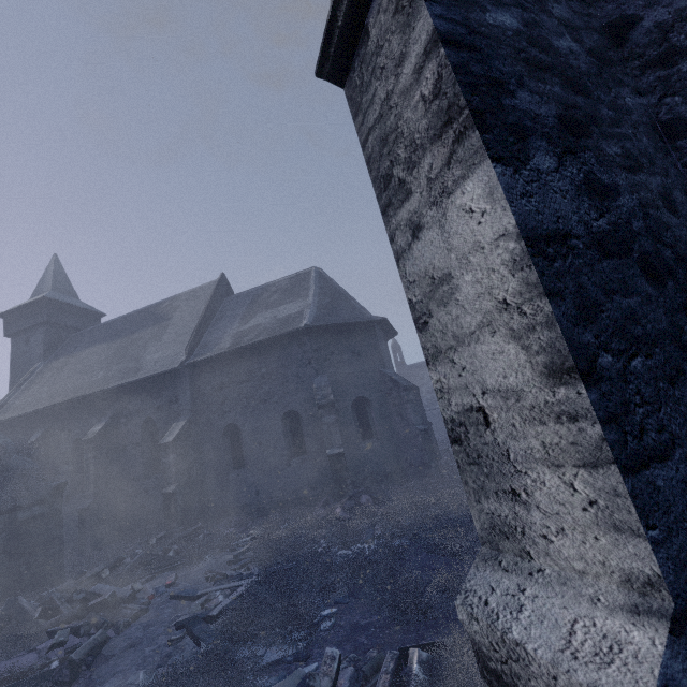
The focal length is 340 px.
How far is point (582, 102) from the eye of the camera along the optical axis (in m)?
1.39

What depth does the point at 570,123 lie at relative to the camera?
1.30 metres

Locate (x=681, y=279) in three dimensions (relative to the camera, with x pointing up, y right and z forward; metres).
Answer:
(0.23, 1.22, 1.24)

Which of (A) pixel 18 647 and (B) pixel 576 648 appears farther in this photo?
(A) pixel 18 647

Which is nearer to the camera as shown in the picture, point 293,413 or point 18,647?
point 18,647

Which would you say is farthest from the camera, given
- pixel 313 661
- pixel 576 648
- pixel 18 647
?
pixel 18 647

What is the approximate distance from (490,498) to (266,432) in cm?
1412

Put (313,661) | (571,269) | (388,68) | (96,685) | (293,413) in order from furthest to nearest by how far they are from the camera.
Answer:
(293,413) > (96,685) > (313,661) > (388,68) > (571,269)

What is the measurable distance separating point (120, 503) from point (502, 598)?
1897cm

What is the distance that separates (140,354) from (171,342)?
1950mm

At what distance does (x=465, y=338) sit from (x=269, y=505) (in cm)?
1463

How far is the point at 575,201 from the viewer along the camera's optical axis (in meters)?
1.15

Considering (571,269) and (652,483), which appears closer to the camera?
(652,483)

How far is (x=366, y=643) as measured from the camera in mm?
4836

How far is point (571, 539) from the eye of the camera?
965 mm

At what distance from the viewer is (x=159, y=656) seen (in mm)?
5605

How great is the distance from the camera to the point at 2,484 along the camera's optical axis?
412 inches

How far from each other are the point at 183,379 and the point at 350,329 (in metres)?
7.98

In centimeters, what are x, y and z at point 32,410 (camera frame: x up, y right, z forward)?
(-336, -1558, 1722)

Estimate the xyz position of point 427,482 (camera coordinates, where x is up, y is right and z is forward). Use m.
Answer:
(-4.99, 3.03, 12.34)

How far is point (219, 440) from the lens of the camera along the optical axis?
1502 centimetres

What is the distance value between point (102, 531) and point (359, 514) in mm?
11856

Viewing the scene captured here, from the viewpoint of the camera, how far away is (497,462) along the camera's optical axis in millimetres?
1170
